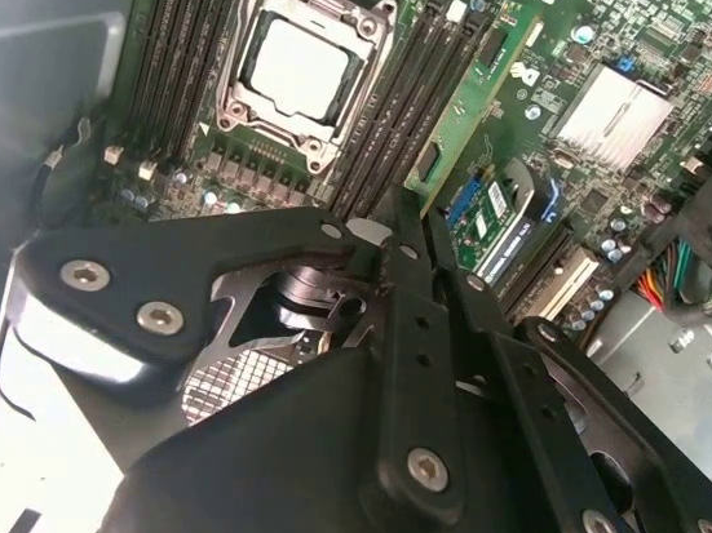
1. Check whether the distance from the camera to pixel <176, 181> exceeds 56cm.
no
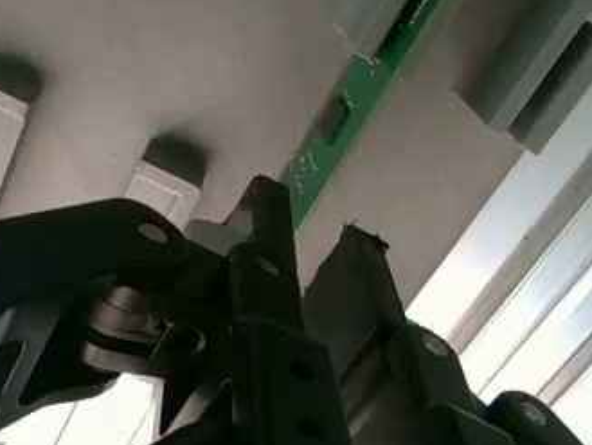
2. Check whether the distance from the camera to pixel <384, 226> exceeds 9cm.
yes
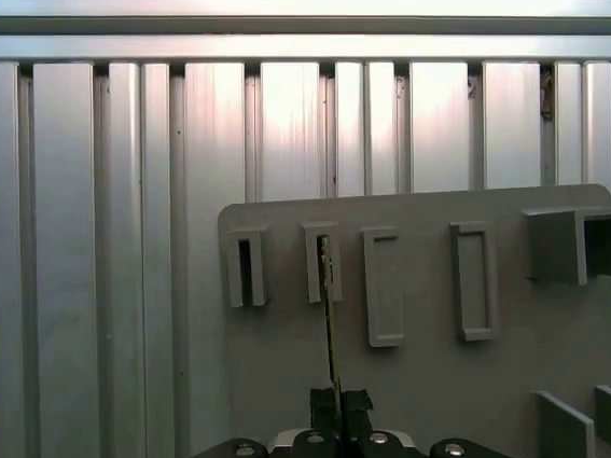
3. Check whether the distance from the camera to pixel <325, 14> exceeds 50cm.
no
